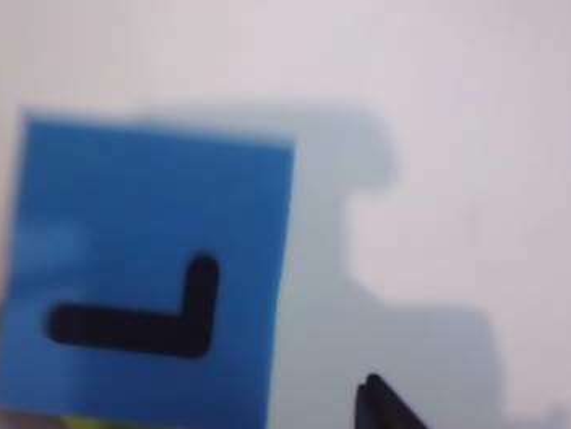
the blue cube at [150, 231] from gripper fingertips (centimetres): 3
